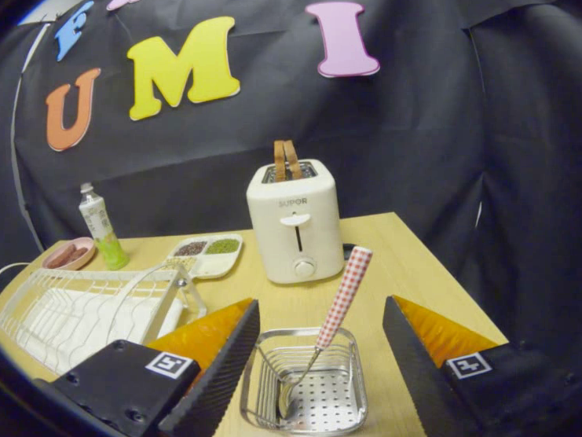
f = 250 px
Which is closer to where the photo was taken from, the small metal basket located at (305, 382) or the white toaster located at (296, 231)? the small metal basket
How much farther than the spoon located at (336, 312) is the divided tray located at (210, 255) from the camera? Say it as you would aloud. thirty-five centimetres
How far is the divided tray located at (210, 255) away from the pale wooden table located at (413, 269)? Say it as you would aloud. thirty-seven centimetres
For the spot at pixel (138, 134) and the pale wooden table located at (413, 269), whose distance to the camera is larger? the spot at pixel (138, 134)
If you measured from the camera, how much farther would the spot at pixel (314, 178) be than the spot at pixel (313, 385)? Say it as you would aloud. fourteen centimetres
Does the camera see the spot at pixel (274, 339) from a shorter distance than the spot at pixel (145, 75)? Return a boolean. true
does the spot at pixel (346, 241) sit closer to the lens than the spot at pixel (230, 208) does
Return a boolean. true
